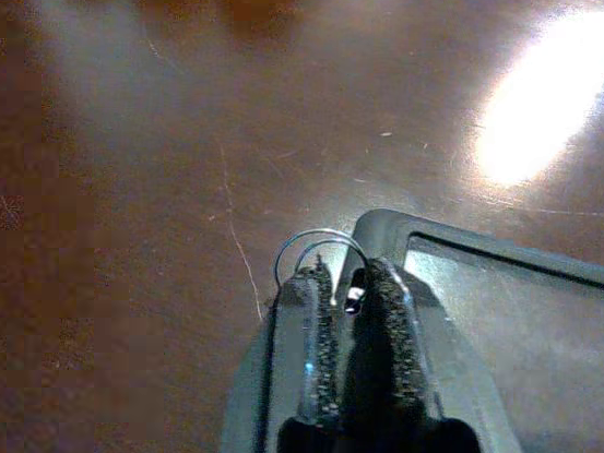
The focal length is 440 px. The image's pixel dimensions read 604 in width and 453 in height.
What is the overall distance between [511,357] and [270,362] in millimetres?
78

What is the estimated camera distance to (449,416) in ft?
0.209

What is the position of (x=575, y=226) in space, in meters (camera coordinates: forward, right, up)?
(0.154, 0.096, 0.000)

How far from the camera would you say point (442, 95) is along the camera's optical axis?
0.203m

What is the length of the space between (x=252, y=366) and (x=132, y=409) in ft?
0.159

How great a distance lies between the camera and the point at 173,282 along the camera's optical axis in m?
0.126

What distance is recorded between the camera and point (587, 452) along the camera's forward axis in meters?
0.104

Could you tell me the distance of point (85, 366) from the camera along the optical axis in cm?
11.0

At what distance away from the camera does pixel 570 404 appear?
11.2cm

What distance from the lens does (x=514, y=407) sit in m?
0.110

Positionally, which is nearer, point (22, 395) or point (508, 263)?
point (22, 395)

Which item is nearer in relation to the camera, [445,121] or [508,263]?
[508,263]

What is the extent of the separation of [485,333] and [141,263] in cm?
10.0

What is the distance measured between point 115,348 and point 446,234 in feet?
0.332

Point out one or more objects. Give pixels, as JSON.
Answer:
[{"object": "thin wire key ring", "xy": [321, 241]}]

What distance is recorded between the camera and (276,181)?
15.6 centimetres

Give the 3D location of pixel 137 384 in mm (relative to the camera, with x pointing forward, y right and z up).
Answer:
(108, -40, -38)

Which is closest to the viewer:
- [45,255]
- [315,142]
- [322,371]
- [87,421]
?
[322,371]
